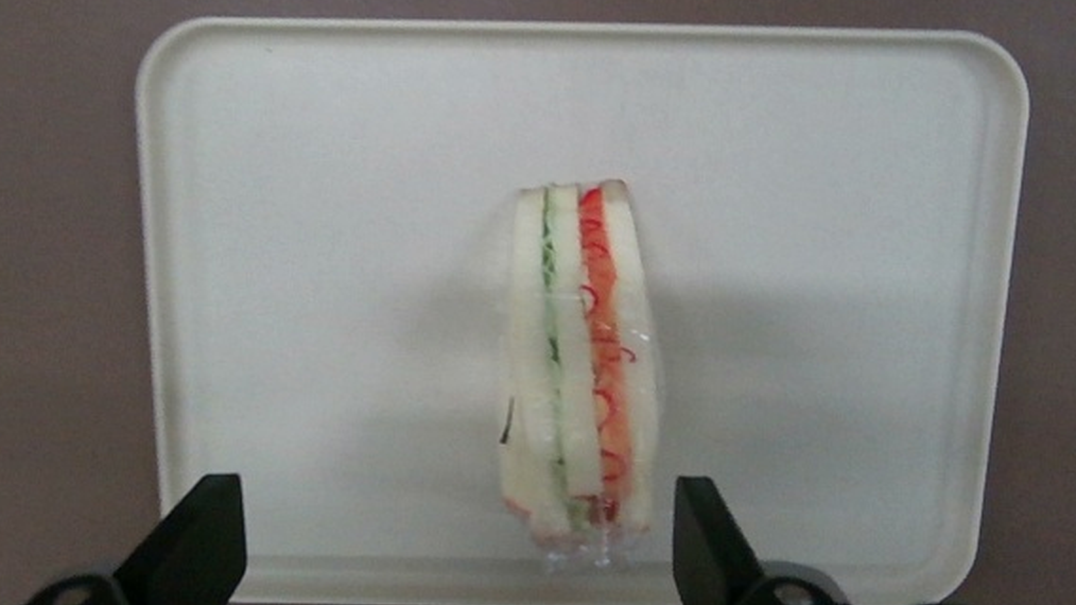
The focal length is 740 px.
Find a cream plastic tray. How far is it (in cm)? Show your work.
Location: (288, 261)
Edges: (148, 309), (1002, 324)
Apparent size = √((1002 − 148)² + (324 − 309)²) = 854 px
Physical size ≈ 38.6 cm
Distance = focal length × physical size ÷ apparent size = 740 × 38.6 ÷ 854 = 33.4 cm
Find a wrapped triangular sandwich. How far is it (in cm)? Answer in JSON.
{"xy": [581, 365], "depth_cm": 26.1}
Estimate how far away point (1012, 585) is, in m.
0.349
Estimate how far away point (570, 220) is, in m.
0.292
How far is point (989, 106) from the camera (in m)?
0.316
